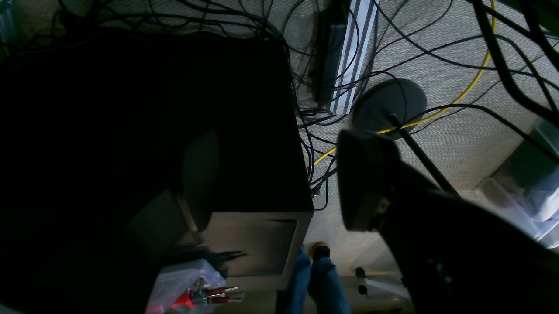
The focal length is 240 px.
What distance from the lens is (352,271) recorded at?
1.632 metres

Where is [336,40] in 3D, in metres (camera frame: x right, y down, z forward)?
(0.115, -0.262, 0.518)

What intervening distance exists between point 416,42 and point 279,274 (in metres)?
0.663

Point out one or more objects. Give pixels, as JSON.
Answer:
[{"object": "yellow cable", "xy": [472, 83]}]

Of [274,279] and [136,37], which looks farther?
[136,37]

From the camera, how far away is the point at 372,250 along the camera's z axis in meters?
1.444

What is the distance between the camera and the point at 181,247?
26.8 centimetres

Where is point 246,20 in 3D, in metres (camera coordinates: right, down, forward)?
(-0.089, -0.323, 0.549)

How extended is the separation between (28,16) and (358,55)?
2.516ft

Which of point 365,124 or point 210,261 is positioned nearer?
point 210,261

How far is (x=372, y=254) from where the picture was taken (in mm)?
1478

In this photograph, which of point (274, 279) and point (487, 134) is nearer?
point (274, 279)

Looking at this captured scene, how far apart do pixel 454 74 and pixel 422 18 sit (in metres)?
0.219

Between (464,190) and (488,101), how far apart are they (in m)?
0.493

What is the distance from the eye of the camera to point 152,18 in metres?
0.540

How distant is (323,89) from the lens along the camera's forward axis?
62.5cm

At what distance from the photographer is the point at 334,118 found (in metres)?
0.734

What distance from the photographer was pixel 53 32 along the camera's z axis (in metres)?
0.546
